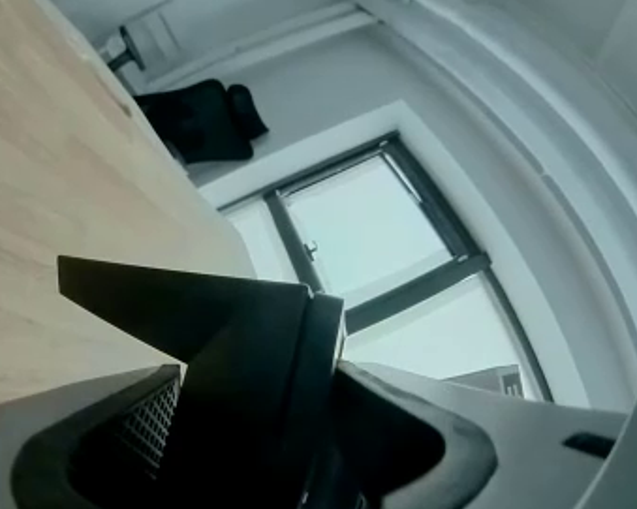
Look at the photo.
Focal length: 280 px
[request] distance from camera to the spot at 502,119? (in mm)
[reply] 1207 millimeters
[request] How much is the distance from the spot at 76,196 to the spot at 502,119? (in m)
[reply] 1.607 meters
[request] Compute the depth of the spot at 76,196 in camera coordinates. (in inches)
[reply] 7.3 inches
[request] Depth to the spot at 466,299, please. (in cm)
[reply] 155.3 centimeters
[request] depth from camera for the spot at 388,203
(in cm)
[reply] 174.6 centimeters
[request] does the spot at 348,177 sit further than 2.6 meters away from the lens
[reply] no
